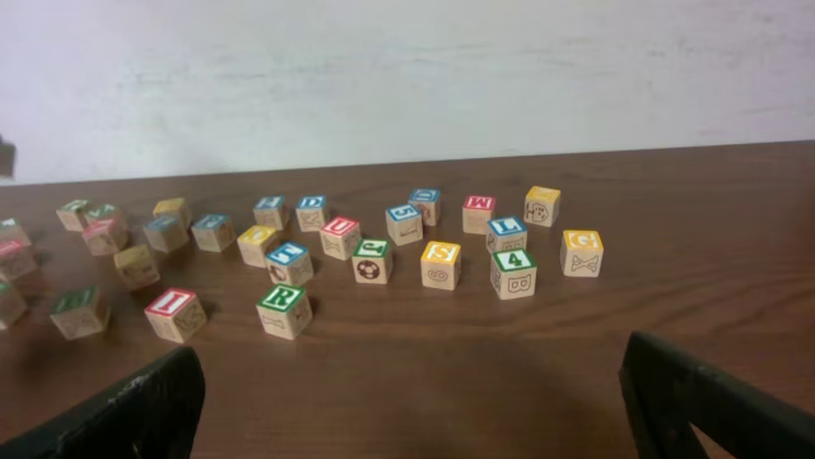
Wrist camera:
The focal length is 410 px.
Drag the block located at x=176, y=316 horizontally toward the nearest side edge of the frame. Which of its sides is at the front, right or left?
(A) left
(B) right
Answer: A
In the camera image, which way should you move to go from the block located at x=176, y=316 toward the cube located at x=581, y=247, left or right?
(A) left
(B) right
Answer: B
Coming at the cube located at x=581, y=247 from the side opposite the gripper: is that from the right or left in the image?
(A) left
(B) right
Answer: B
